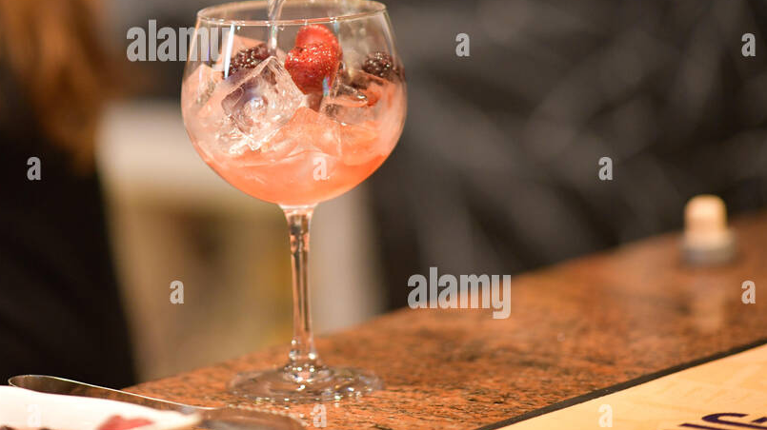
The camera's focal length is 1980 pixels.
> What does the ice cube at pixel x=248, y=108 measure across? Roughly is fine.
The breadth of the ice cube at pixel x=248, y=108 is about 4 cm.
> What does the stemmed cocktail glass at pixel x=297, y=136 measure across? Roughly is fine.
The breadth of the stemmed cocktail glass at pixel x=297, y=136 is about 10 cm.
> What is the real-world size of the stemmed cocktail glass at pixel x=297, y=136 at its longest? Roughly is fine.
A ruler laid along the stemmed cocktail glass at pixel x=297, y=136 would read about 20 cm.
